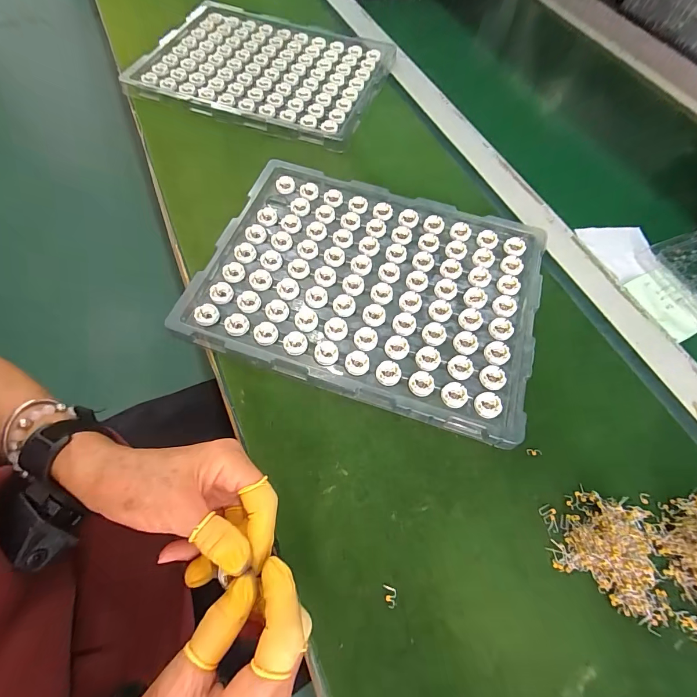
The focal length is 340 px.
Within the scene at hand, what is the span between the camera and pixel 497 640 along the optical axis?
246 mm

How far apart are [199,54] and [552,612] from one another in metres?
0.81

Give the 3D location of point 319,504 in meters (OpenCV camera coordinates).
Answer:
(-0.024, 0.129, 0.279)

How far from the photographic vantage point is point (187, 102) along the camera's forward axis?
0.48 m

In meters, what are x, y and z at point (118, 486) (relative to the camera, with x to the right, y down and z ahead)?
(-0.139, 0.083, 0.204)

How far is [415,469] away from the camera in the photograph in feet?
0.97

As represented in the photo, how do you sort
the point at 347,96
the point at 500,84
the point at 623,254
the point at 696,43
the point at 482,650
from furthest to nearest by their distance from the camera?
the point at 500,84 > the point at 696,43 > the point at 347,96 > the point at 623,254 > the point at 482,650

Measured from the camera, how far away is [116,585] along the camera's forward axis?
289 mm

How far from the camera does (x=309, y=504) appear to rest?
0.914 ft

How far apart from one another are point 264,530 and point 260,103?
1.764 feet

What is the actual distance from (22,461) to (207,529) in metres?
0.15

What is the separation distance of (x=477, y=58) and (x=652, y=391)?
0.84 m

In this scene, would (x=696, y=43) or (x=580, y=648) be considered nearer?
(x=580, y=648)

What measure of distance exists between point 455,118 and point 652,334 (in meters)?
0.39

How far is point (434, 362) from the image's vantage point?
1.071 feet

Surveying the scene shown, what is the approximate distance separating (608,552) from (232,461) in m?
0.29

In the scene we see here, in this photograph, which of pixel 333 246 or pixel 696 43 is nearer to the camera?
pixel 333 246

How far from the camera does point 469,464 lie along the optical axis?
297 millimetres

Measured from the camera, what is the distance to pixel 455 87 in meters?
0.77

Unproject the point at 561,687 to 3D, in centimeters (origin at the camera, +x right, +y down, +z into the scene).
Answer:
(14.8, 23.5, 23.5)

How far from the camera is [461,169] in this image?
18.13 inches

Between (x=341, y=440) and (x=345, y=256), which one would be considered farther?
(x=345, y=256)

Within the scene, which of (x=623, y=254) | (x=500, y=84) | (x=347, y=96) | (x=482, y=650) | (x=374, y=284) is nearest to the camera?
(x=482, y=650)
